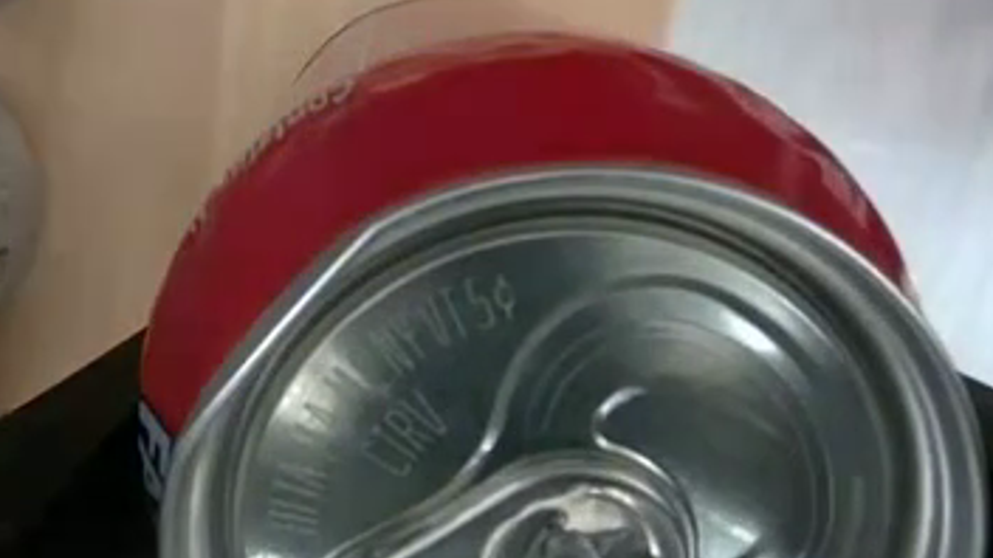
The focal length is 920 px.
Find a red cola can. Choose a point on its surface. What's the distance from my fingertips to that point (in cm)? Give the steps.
Where the fingertips would meet: pixel (473, 340), depth ~ 11.0 cm
Red cola can: pixel (545, 370), depth ~ 6.8 cm
Ahead = object depth - fingertip depth = 6.8 - 11.0 = -4.2 cm
Right of the fingertips ~ 0.2 cm
Down from the fingertips ~ -0.5 cm
Straight-line distance = sqrt(ahead**2 + right**2 + down**2) = sqrt((-4.2)**2 + 0.2**2 + (-0.5)**2) = 4.2 cm
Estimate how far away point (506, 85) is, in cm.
7.3
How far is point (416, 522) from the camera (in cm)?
6.9
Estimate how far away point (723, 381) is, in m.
0.067
